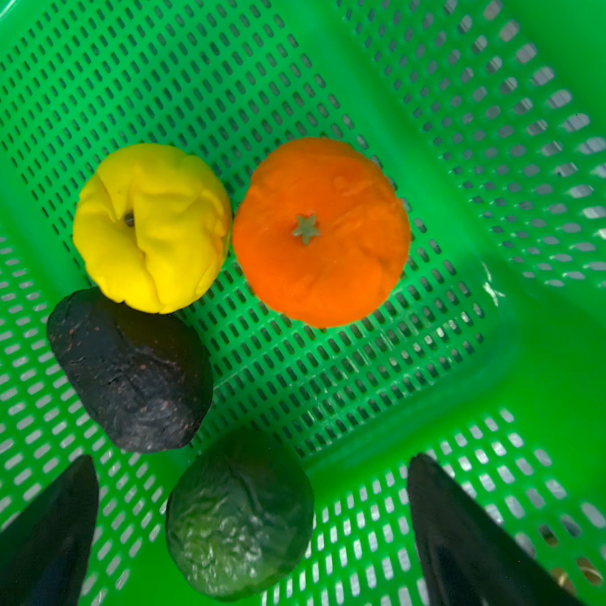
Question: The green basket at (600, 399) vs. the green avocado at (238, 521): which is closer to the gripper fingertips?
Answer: the green avocado

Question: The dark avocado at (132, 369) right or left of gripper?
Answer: left

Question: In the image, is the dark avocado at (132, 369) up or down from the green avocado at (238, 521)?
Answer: up

